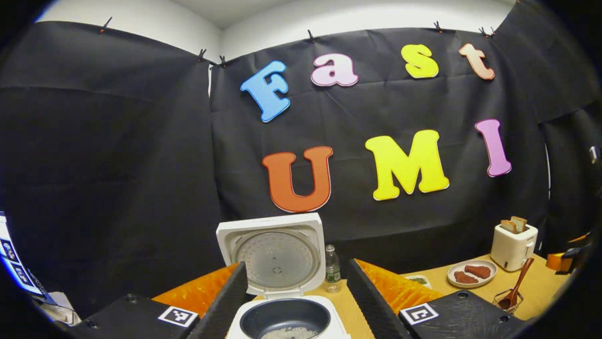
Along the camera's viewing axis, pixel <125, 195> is 571 mm out.
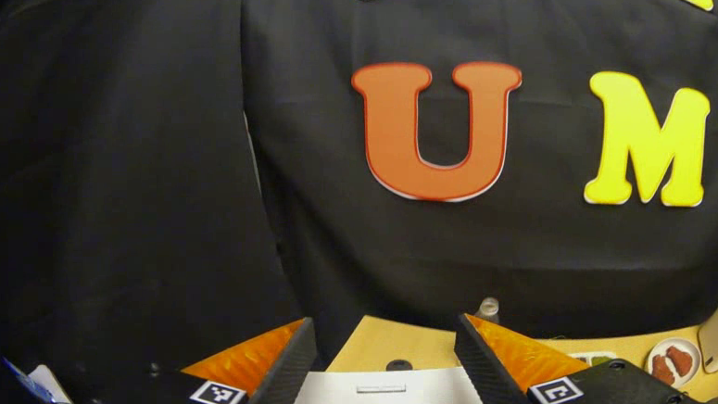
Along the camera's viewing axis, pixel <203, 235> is 556 mm out.
